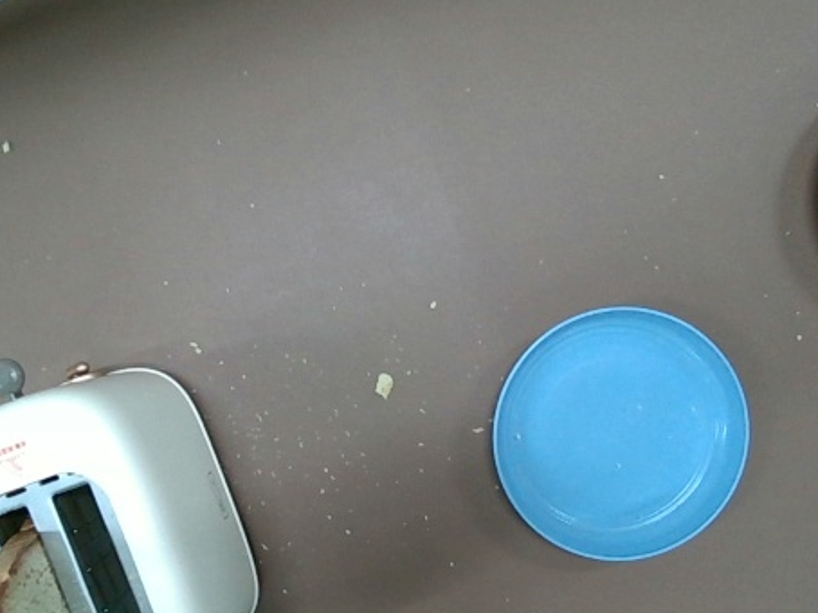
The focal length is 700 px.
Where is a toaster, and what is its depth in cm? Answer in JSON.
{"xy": [105, 458], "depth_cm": 41.2}
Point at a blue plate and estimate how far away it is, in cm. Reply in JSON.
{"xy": [620, 413], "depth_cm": 55.5}
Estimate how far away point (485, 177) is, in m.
0.55
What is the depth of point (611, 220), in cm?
55.2
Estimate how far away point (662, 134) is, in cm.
54.7
